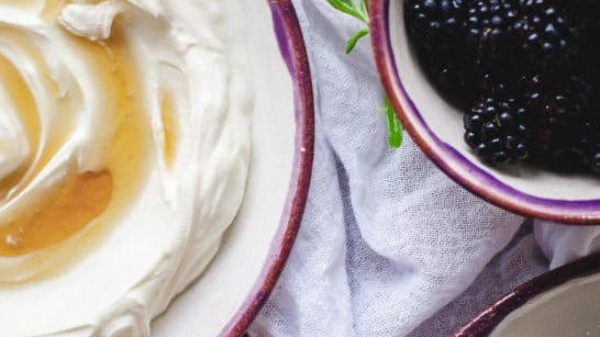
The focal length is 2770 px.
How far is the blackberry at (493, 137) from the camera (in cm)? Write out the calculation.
Edges: (498, 99), (498, 168)
Physical size ≈ 2.2 cm
Apparent size = 168 - 99 = 69 px
Distance from the camera = focal length · physical size / apparent size = 2770 · 2.2 / 69 = 88.3 cm
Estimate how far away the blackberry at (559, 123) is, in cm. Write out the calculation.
Edges: (594, 82), (594, 176)
Physical size ≈ 2.9 cm
Apparent size = 176 - 82 = 94 px
Distance from the camera = focal length · physical size / apparent size = 2770 · 2.9 / 94 = 85.5 cm
